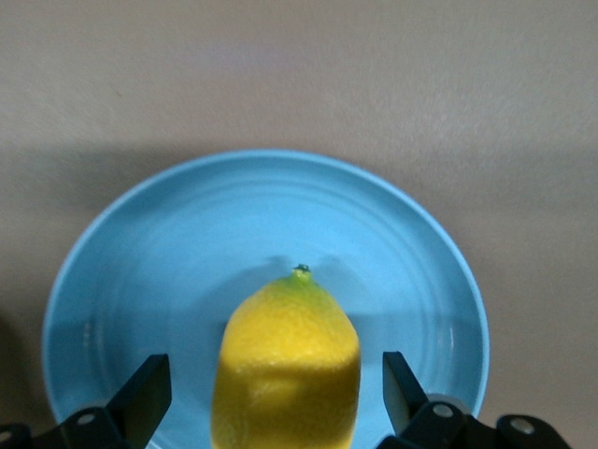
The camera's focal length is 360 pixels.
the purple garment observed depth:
Not visible.
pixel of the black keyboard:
Can't see any black keyboard.
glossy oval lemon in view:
YES.
